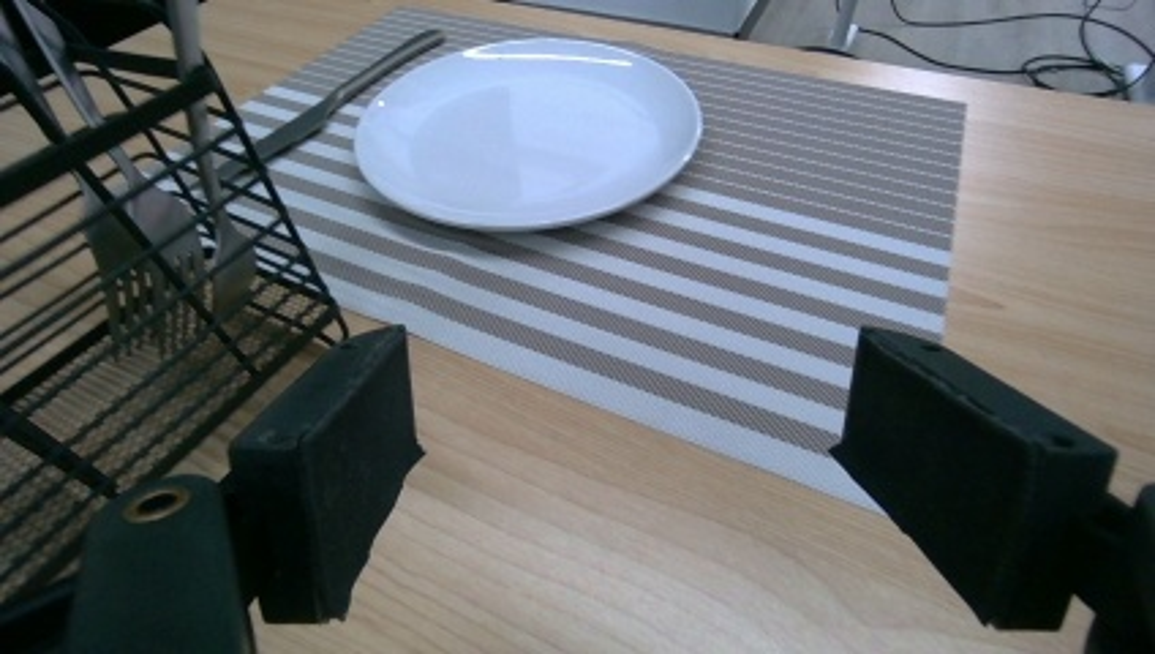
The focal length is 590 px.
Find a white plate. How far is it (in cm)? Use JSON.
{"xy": [532, 132], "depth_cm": 36.1}
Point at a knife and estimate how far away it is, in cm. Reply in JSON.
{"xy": [311, 121], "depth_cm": 38.2}
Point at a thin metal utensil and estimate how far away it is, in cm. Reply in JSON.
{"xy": [235, 260], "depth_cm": 21.7}
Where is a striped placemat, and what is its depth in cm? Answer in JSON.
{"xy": [679, 309], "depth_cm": 26.9}
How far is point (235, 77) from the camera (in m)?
0.437
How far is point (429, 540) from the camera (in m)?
0.205
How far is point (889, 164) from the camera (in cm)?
33.3
